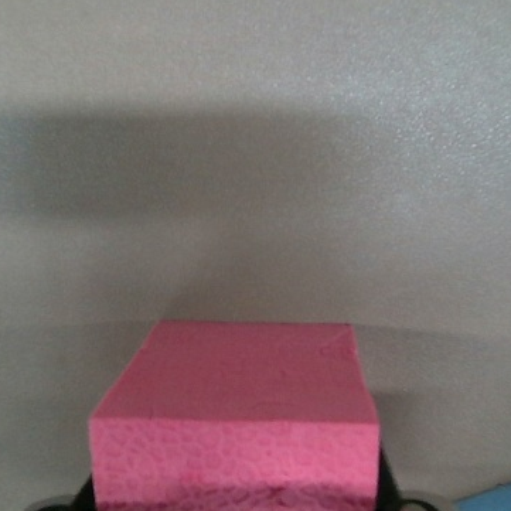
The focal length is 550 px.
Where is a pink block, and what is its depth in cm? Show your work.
Location: (237, 433)
Edge pixels: (92, 459), (377, 459)
Size in the image = 377 - 92 = 285 px
True size ~ 5.8 cm
Depth = focal length * true size / size in the image = 550 * 5.8 / 285 = 11.2 cm
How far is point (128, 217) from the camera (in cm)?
15.7
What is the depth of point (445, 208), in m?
0.16
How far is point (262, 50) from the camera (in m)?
0.15
